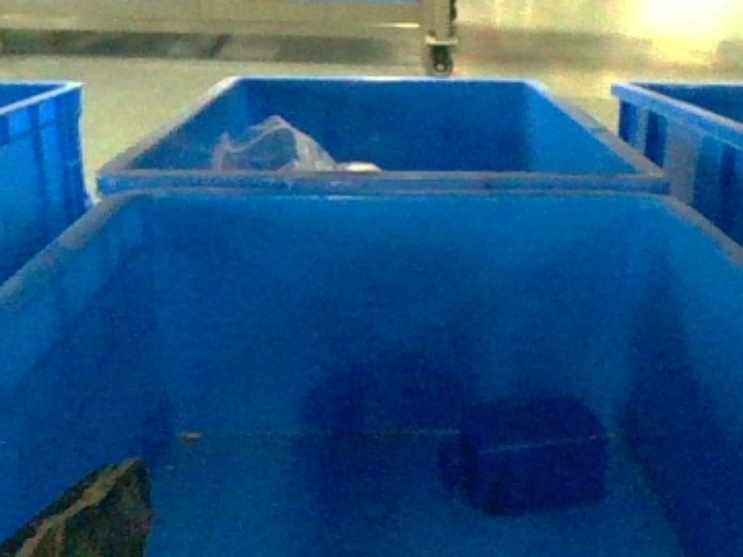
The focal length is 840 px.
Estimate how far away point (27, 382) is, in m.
0.322
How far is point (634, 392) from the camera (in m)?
0.493
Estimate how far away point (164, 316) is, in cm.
49.3
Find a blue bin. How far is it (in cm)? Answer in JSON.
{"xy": [483, 118], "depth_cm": 92.7}
